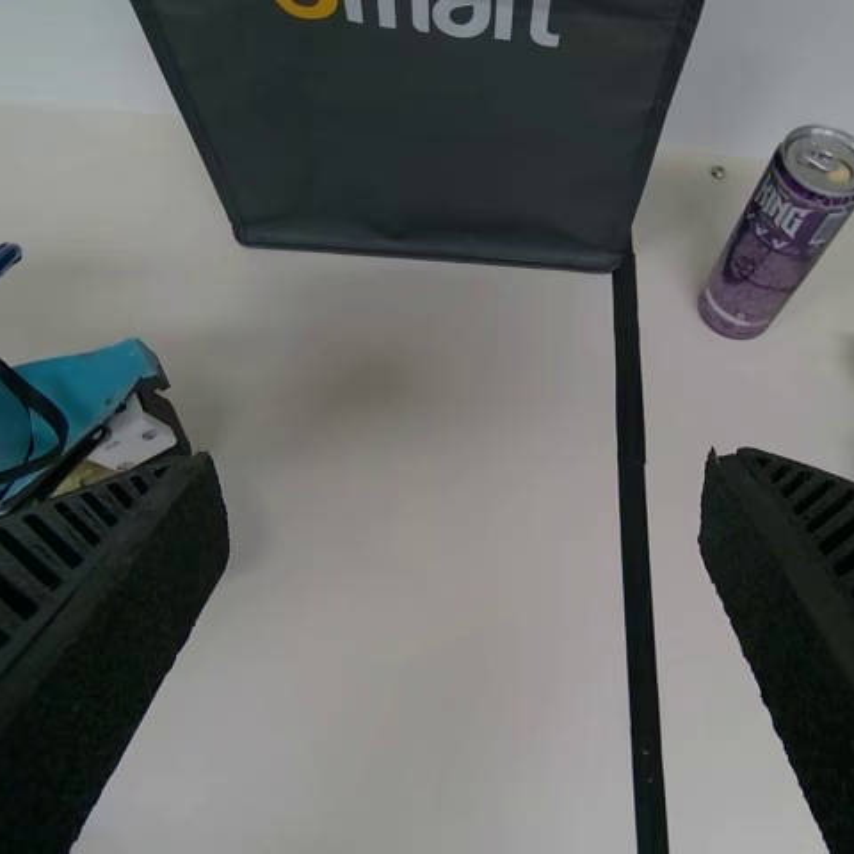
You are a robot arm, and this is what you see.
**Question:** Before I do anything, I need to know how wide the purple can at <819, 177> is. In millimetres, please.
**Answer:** 54 millimetres

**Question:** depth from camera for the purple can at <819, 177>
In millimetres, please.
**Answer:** 397 millimetres

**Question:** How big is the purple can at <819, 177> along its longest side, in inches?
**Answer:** 6.0 inches

